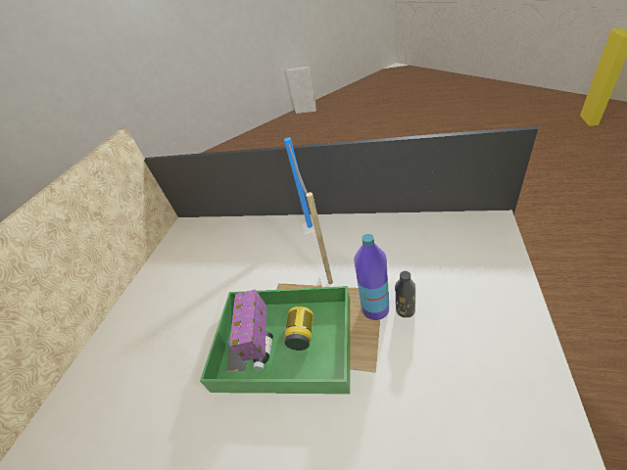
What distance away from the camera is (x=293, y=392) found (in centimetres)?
89.4

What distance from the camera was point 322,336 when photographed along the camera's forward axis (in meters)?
1.01

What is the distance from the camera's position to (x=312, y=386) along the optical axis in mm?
857

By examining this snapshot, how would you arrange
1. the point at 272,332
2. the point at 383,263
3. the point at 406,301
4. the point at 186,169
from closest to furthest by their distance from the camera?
the point at 383,263 → the point at 406,301 → the point at 272,332 → the point at 186,169

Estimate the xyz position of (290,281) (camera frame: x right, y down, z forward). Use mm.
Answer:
(-84, 169, 1200)

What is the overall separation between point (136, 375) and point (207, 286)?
1.194 feet

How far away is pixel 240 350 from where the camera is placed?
898mm

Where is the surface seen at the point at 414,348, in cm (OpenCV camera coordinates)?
(28.6, 31.9, 93.3)

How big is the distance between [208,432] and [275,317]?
0.36m

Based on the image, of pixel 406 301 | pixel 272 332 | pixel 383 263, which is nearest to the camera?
pixel 383 263

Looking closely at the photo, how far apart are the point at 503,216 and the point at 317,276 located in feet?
2.39

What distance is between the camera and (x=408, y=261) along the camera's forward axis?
1.16 metres

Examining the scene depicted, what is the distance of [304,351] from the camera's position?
0.98 meters

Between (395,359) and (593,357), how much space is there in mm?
1153

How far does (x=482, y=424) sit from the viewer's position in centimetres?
76.9

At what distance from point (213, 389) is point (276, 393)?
182mm

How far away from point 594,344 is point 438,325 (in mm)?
1069

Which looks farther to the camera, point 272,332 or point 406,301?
point 272,332

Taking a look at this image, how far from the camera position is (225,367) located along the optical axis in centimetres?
99.2

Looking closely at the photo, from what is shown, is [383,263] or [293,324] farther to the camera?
[293,324]

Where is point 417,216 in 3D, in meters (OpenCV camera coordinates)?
(0.417, -0.073, 1.322)

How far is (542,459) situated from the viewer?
2.307 ft

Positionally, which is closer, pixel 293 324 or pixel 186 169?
pixel 293 324
